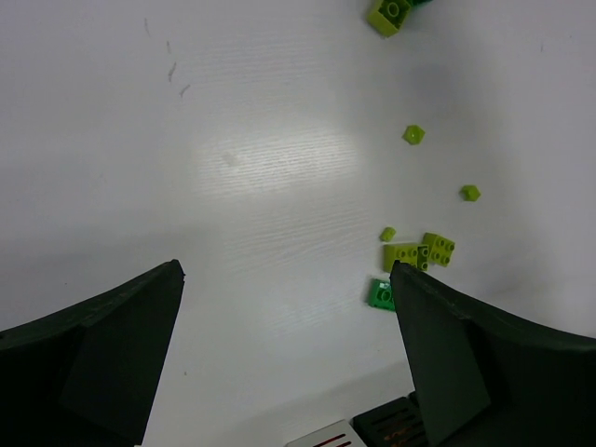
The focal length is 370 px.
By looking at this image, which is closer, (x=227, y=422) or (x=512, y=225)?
(x=227, y=422)

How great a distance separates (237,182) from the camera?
1.125ft

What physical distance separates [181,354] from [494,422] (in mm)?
318

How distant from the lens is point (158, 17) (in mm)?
301

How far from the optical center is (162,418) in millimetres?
340

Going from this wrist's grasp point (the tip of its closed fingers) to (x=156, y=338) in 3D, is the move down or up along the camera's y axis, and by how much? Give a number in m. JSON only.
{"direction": "down", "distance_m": 0.021}

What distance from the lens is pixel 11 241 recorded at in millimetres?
280

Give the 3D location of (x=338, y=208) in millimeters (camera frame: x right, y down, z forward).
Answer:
(39, -17, 387)

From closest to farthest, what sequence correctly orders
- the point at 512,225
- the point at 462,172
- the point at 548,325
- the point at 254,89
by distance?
1. the point at 254,89
2. the point at 462,172
3. the point at 512,225
4. the point at 548,325

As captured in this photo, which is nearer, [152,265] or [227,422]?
[152,265]

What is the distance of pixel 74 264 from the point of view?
0.298 metres

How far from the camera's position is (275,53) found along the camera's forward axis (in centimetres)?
34.2

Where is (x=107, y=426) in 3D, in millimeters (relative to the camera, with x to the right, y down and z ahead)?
(-50, 52, 93)

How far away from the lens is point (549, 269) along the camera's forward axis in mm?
534

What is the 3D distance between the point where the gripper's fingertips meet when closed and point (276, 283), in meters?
0.225

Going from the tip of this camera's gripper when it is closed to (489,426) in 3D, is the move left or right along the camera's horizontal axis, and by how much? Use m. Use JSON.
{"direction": "right", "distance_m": 0.046}

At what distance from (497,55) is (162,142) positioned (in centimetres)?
41.2

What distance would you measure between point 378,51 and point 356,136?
93mm

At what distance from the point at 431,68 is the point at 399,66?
4.5 centimetres

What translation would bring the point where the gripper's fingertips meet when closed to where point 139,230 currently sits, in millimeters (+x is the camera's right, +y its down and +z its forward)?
(-134, -13, 165)

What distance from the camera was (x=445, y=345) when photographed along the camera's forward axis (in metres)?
0.094

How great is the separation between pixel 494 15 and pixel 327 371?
46.6cm

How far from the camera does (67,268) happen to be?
297 mm

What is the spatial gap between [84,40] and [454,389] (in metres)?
0.339

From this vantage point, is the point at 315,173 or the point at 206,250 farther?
the point at 315,173

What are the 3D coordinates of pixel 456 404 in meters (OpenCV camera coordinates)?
(0.038, 0.044, 0.088)

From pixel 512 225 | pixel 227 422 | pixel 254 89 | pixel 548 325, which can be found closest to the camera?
pixel 254 89
